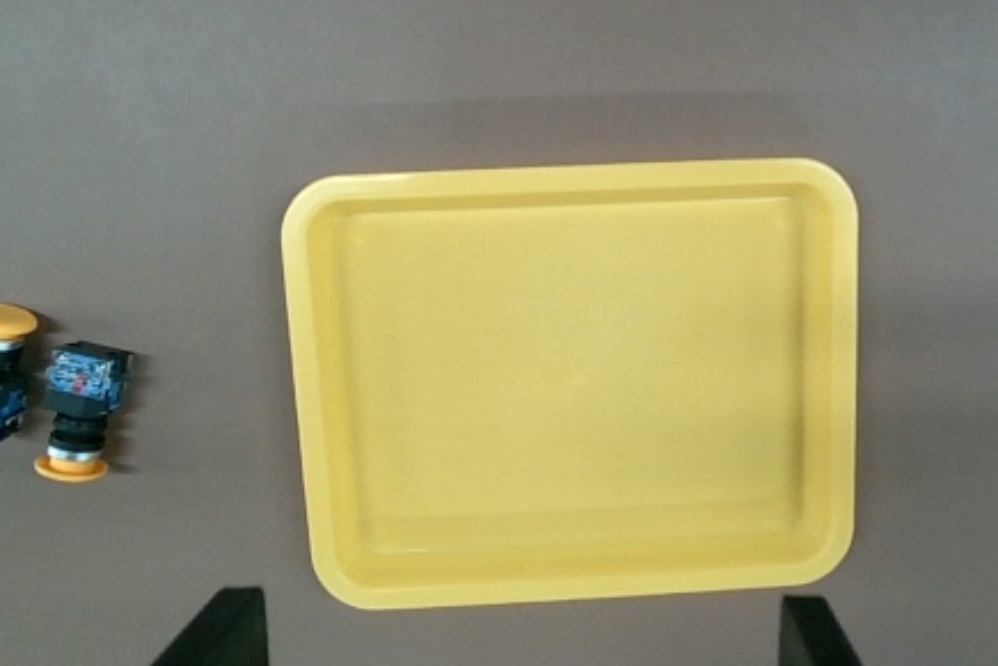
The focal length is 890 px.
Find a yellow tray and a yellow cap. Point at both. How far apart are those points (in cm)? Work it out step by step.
Yellow tray: at (577, 376), depth ≈ 55.5 cm
Yellow cap: at (53, 468), depth ≈ 52.4 cm
Offset across the image ≈ 31.7 cm
Depth offset = 55.5 - 52.4 = 3.1 cm
Distance = √(offset across the image² + depth offset²) = √(31.7² + 3.1²) = 31.9 cm
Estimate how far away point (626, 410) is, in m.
0.56
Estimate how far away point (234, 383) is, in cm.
54.6
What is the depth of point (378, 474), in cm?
55.9
